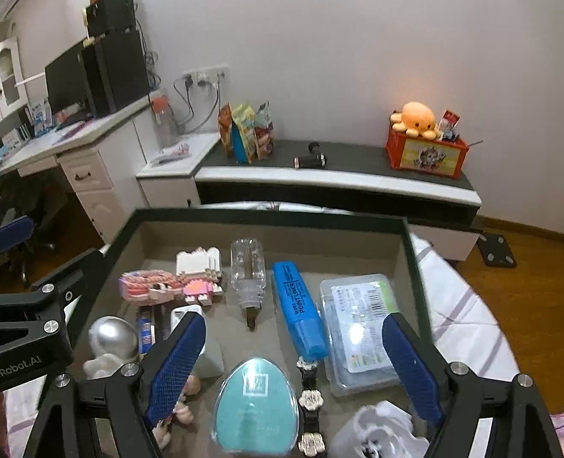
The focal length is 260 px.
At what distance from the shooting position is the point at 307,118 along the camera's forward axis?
3.726 feet

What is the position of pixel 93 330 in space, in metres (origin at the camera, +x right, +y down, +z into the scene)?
(-0.152, 0.077, 0.158)

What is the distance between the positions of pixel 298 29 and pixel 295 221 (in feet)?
3.39

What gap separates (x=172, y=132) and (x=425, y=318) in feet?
4.37

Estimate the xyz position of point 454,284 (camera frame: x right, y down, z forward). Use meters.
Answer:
(0.178, 0.055, 0.224)

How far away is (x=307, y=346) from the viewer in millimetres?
165

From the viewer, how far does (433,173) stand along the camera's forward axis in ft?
3.17

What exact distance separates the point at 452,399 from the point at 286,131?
125.4cm

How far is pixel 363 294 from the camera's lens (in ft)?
0.62

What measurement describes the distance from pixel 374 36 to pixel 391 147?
0.50 m

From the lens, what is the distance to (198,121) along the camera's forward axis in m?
1.21

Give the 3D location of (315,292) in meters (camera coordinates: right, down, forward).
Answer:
(0.030, 0.057, 0.232)

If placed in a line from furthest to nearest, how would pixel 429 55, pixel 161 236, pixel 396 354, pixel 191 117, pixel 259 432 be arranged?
pixel 191 117, pixel 429 55, pixel 161 236, pixel 259 432, pixel 396 354

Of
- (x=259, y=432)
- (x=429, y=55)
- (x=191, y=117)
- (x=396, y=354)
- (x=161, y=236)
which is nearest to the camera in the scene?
(x=396, y=354)

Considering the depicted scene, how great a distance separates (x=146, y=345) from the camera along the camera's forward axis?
6.93 inches

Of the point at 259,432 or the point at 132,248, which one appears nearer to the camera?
the point at 259,432

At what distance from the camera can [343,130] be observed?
1.14m

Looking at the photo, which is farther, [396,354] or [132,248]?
[132,248]

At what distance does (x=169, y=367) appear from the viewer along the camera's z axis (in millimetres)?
73

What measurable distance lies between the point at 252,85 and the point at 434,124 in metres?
0.79

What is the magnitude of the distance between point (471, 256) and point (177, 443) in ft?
4.75

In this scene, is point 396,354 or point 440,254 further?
point 440,254

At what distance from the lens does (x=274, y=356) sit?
0.619 ft
